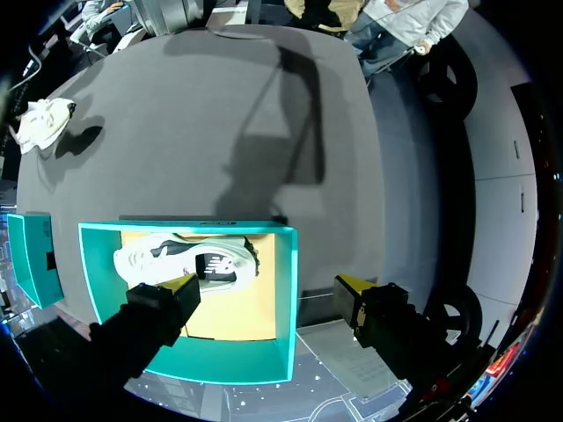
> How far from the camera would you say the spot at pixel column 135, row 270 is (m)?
0.255 metres
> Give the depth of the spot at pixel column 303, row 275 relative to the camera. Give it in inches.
15.2 inches
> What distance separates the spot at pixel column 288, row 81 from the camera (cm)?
38.2 centimetres
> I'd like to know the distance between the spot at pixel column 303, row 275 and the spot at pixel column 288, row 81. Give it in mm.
464 millimetres
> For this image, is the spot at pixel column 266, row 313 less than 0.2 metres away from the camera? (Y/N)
N
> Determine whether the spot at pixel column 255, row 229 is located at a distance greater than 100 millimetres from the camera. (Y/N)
Y
